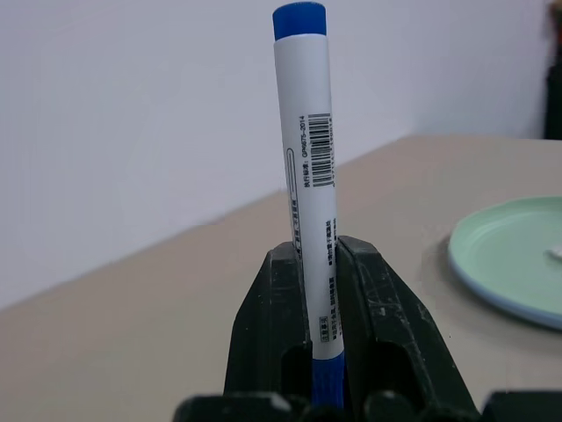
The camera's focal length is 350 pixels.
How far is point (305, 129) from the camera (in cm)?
8.3
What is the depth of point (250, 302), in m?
0.071
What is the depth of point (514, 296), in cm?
29.4
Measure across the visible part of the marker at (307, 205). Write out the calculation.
Actual size ≈ 1.2 cm
Edges: (289, 207), (336, 203)
Size in the image = sqrt((336 - 289)^2 + (207 - 203)^2) = 47 px
